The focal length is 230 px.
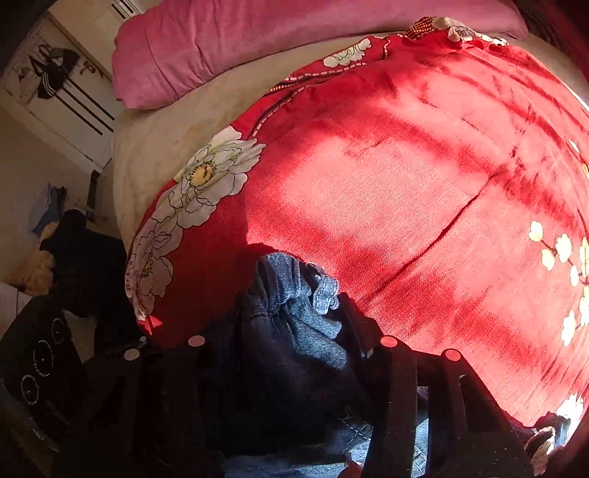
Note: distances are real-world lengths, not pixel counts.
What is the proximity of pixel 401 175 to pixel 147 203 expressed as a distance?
0.834 feet

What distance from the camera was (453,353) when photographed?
6.7 centimetres

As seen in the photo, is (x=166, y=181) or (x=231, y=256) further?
(x=166, y=181)

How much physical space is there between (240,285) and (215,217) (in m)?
0.060

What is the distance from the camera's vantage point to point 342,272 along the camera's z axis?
0.126 m

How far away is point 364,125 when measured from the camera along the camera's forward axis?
0.155 meters

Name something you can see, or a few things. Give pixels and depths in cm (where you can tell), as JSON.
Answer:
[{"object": "beige sheet", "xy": [165, 139], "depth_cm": 27.7}, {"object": "elastic waistband", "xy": [294, 290], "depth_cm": 10.7}, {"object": "pink rolled blanket", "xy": [257, 47]}]

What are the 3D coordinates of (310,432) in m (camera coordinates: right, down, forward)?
(0.007, 0.076, 0.066)

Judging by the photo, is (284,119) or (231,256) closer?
(231,256)

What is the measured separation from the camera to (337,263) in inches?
5.05

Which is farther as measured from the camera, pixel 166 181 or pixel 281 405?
pixel 166 181

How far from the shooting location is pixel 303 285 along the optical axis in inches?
4.27

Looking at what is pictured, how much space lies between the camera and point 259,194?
162 mm

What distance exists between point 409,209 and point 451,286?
0.053m

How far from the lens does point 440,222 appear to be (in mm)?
115

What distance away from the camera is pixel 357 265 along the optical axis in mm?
124

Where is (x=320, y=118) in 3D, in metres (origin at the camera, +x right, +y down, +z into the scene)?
(0.024, -0.107, 0.174)

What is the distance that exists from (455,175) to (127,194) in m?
0.386
